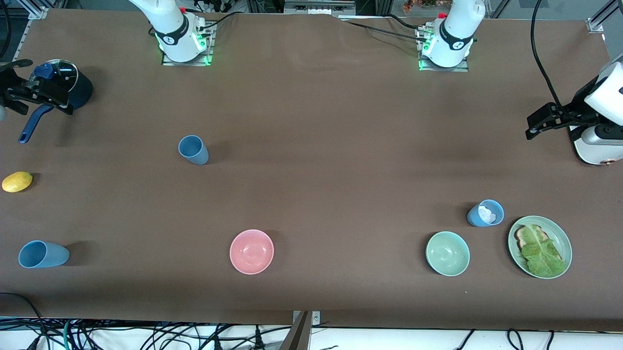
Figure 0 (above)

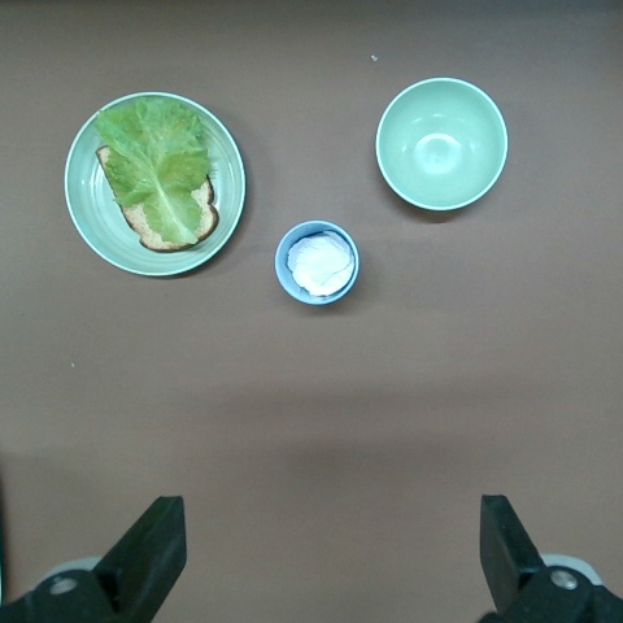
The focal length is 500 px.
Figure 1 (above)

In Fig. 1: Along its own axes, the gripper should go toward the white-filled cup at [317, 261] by 42 millimetres left and 88 millimetres up.
